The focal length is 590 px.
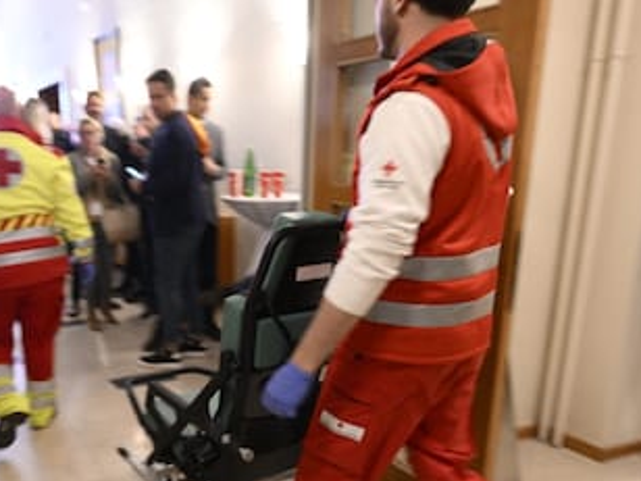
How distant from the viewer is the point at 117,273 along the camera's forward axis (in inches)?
209

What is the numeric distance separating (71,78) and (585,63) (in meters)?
7.16

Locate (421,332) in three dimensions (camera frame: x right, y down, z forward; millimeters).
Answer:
(209, 202, 1340)

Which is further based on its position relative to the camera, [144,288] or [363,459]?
[144,288]

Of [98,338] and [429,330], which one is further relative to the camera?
[98,338]

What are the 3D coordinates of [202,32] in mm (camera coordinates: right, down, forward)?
(-983, -1704, 4828)

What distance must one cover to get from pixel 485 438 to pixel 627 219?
1.20 meters

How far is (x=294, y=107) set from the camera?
3896 mm

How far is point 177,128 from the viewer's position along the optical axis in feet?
11.1

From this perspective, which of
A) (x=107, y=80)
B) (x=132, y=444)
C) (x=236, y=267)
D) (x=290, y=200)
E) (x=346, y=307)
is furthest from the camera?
(x=107, y=80)

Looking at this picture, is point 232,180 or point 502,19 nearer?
point 502,19

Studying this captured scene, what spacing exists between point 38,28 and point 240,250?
23.2 feet

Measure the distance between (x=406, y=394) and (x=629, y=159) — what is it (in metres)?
1.70

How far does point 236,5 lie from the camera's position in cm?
438

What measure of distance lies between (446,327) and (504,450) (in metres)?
1.24

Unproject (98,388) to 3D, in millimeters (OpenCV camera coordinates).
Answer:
(-1229, 821, 3076)

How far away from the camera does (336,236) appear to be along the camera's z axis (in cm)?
168

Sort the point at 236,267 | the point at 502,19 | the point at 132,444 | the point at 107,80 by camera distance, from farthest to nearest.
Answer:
the point at 107,80 → the point at 236,267 → the point at 132,444 → the point at 502,19

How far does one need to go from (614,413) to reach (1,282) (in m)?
2.65

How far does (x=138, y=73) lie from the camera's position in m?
6.10

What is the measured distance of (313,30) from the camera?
2504mm

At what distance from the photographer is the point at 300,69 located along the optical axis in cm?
383

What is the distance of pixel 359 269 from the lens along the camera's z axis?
1212mm
